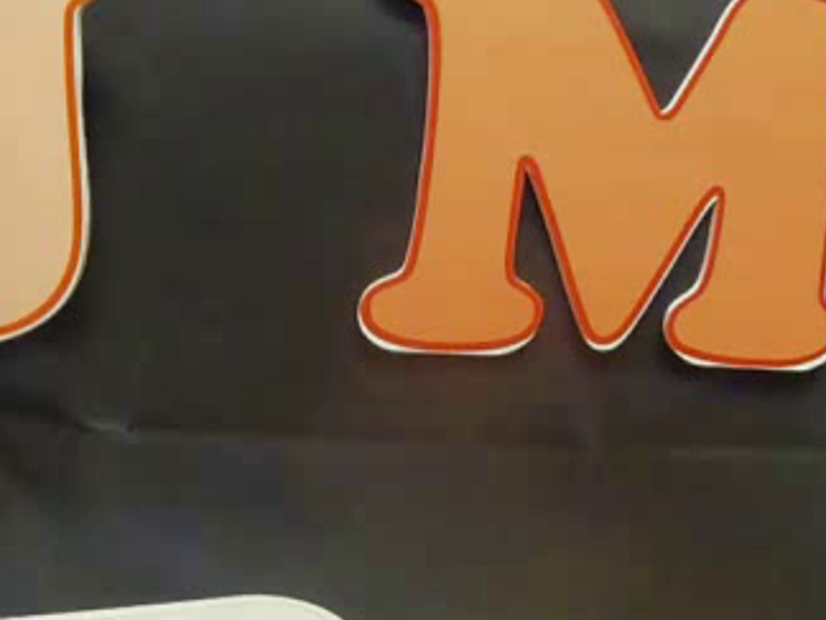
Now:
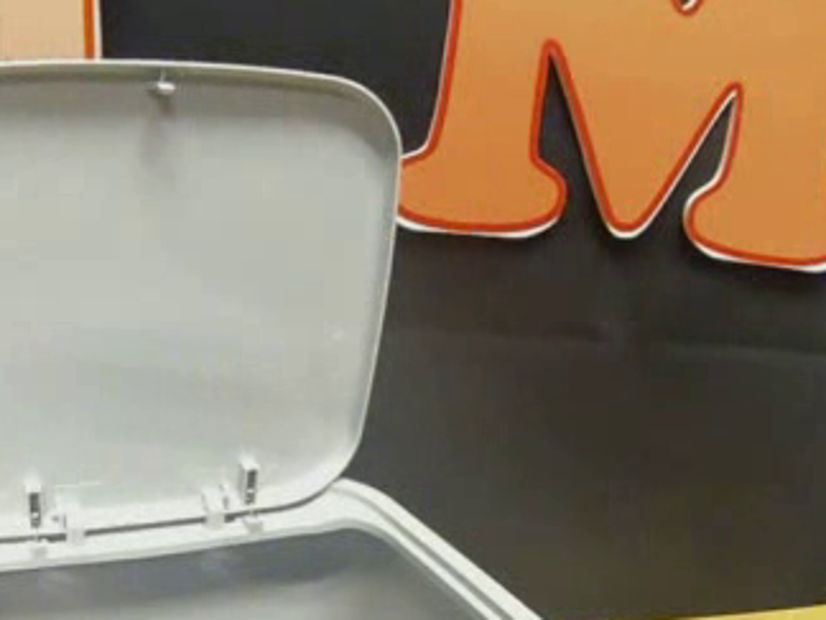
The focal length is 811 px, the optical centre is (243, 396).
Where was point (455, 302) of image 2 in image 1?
[437, 415]
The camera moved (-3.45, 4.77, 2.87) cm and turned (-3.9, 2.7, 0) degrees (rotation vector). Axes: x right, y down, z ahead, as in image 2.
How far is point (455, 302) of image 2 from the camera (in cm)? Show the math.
Same point in image 1: (437, 415)
Lens distortion: too large to triangulate
Estimated depth ≈ 52.6 cm
